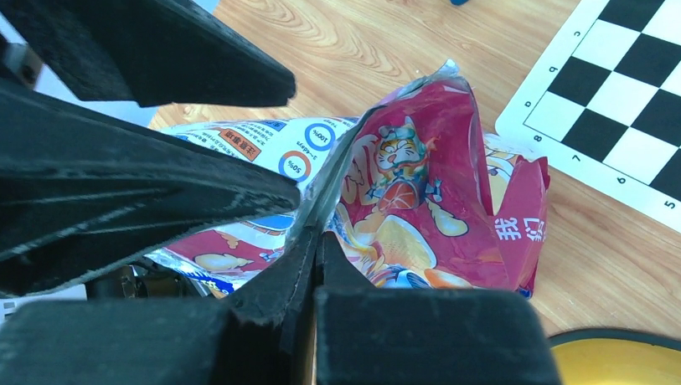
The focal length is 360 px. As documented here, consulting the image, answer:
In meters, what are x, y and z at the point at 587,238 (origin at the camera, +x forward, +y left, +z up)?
(0.315, -0.215, -0.040)

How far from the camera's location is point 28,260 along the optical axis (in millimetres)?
94

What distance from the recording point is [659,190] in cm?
29.5

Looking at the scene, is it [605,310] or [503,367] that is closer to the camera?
[503,367]

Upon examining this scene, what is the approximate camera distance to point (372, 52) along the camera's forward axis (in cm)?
43.1

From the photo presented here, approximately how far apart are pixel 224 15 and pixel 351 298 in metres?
0.625

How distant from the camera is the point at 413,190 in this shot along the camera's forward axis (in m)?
0.146

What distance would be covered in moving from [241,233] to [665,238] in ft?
1.084

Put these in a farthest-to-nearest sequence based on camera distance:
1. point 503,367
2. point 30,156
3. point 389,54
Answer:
point 389,54
point 30,156
point 503,367

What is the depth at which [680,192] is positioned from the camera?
0.950 ft

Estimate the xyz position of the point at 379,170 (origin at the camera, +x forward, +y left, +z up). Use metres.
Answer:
(0.139, -0.015, 0.009)

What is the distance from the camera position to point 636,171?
303 mm

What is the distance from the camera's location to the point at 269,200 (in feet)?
0.329

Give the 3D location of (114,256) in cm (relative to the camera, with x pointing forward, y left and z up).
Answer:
(10.1, 6.5, -1.8)

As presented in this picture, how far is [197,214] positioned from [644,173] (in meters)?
0.356

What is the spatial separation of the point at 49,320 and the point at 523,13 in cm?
43.2

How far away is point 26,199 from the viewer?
3.17 inches

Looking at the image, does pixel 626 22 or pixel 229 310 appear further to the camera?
pixel 626 22

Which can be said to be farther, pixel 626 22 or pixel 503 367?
pixel 626 22

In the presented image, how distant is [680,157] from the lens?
292 millimetres

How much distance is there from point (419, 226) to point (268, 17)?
46.7 cm

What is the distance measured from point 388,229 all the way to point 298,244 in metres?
0.052

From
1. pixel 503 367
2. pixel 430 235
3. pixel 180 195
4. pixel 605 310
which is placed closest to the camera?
pixel 503 367
